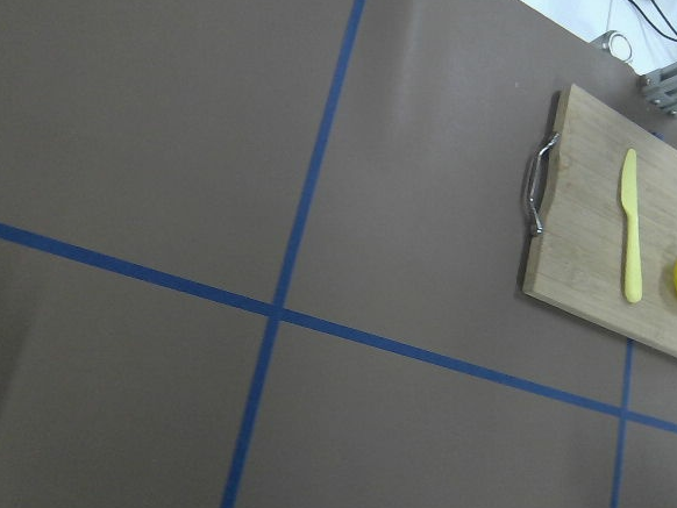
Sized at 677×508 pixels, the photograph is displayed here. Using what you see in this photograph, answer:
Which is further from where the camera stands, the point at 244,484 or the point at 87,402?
the point at 244,484

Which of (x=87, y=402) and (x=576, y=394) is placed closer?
(x=87, y=402)

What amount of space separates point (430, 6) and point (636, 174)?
29.9cm

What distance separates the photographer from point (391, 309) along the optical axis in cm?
47.9

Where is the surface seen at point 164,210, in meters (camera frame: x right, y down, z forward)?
(-0.131, -0.033, 0.411)

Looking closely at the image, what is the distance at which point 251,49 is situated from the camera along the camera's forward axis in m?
0.455

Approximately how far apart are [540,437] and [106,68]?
503 millimetres

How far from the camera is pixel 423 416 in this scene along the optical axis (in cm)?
47.8

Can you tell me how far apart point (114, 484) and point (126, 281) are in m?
0.140

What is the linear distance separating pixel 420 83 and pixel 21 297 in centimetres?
38.2

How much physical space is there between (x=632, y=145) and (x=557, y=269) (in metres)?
0.191

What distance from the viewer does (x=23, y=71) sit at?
0.384 meters

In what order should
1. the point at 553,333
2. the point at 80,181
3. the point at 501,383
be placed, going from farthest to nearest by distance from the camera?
the point at 553,333
the point at 501,383
the point at 80,181

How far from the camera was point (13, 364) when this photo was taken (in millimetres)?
361

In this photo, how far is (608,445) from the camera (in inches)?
22.05

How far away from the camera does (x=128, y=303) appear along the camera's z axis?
15.48 inches

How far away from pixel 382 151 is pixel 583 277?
0.250 metres

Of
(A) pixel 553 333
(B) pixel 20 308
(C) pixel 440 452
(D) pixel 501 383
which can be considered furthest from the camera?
(A) pixel 553 333

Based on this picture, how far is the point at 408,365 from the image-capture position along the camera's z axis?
0.479 m

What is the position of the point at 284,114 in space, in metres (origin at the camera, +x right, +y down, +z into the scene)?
(-0.046, -0.118, 0.460)

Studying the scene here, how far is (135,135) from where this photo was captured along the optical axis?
1.344 ft

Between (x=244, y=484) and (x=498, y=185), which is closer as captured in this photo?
(x=244, y=484)

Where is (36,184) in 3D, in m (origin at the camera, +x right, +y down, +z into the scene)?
(-0.210, -0.049, 0.379)
